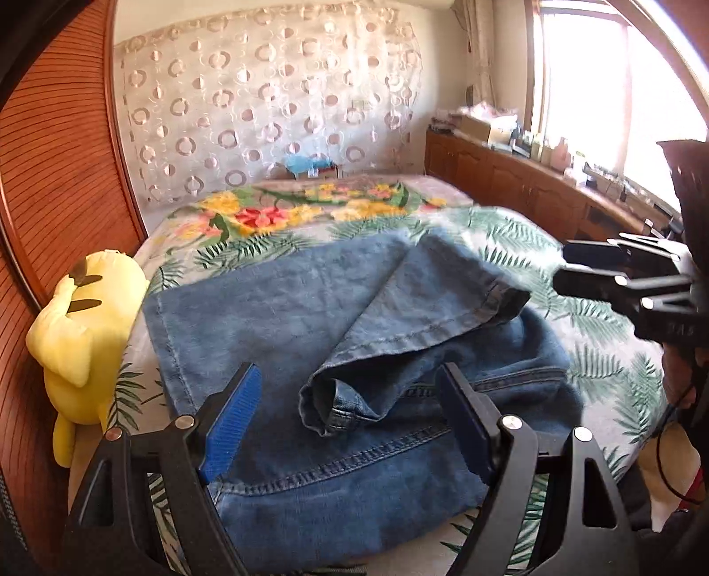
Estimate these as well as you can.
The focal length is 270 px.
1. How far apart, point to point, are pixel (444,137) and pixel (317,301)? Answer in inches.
Approximately 83.4 in.
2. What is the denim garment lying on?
A bed with a leaf-patterned cover
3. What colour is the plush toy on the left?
Yellow
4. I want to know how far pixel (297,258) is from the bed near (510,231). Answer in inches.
Roughly 15.1 in in a straight line.
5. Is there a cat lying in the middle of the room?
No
